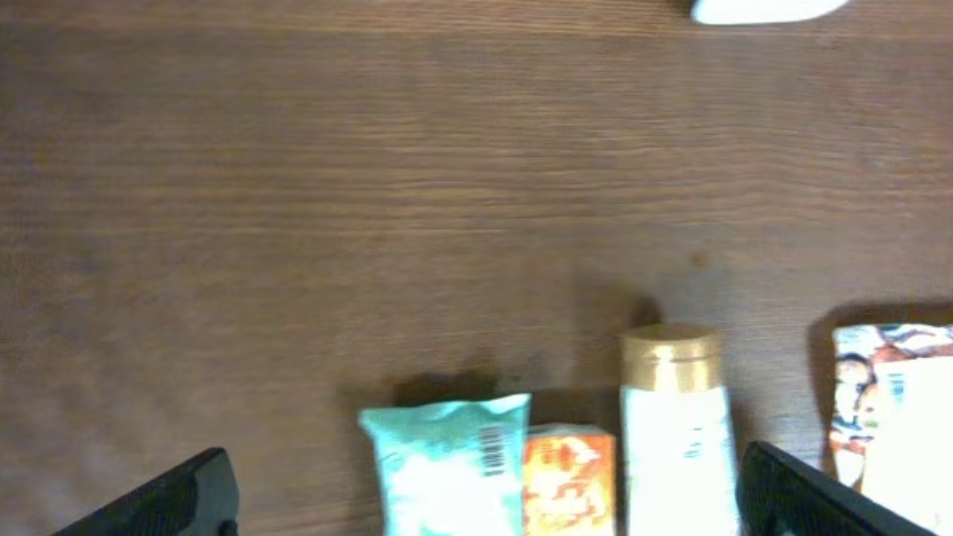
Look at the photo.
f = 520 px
If the robot moves its gripper to the left, does the gripper head away from the teal packet seen at (448,443)?
A: No
B: Yes
=> A
How far should the barcode seen at (491,434) move left/right, up/down and forward/back, in the camera's frame, to reach where the small orange packet seen at (570,450) is?
A: 0.040 meters left; 0.012 meters down; 0.012 meters forward
B: 0.040 meters right; 0.012 meters down; 0.012 meters forward
=> B
